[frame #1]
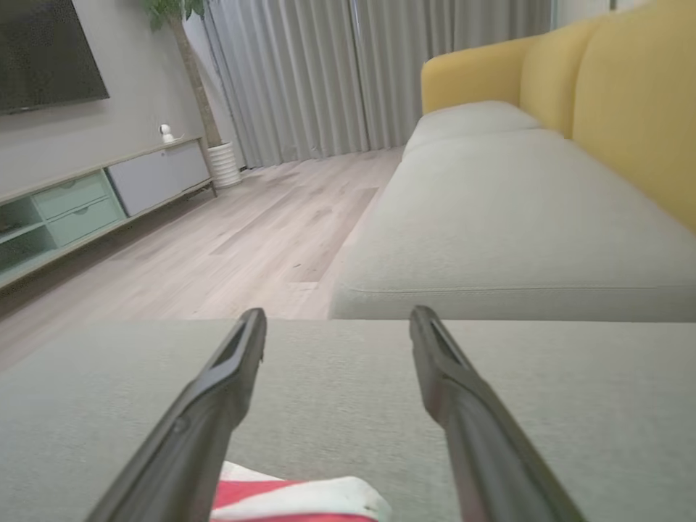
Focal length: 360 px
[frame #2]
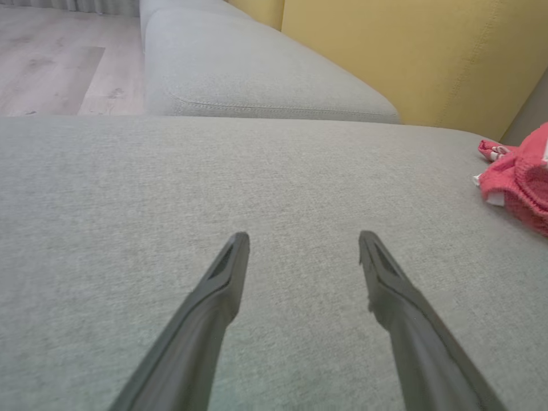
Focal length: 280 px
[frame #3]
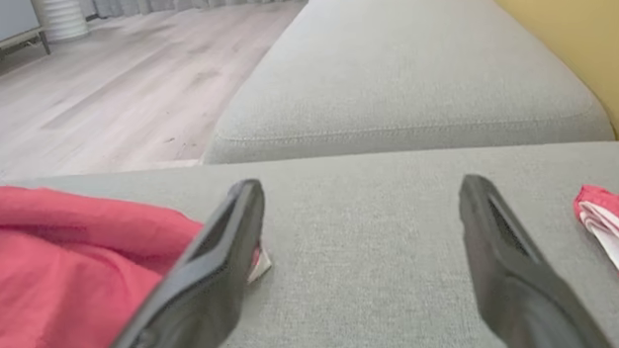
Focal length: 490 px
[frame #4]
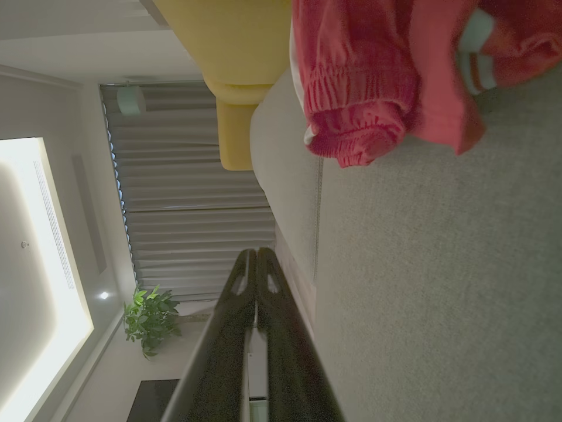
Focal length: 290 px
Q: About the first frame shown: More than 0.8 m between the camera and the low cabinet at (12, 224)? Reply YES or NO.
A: YES
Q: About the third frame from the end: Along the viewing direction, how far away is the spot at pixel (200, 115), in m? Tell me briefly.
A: Roughly 0.50 m from the viewpoint.
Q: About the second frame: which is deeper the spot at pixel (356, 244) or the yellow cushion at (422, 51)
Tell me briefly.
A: That would be the yellow cushion at (422, 51).
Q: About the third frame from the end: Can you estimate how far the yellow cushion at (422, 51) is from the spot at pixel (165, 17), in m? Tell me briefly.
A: My estimate is 0.89 m.
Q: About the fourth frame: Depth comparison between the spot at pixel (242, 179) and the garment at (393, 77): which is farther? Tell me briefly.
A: I think the spot at pixel (242, 179).
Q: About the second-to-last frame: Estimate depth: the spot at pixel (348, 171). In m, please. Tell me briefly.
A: Close to 0.44 m.
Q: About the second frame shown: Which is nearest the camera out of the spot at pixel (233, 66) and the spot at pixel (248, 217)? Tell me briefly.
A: The spot at pixel (248, 217), it seems.
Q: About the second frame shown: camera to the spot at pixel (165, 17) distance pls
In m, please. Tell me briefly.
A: Around 1.04 m.
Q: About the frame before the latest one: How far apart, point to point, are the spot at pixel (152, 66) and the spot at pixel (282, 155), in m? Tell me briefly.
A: I get 1.98 m.
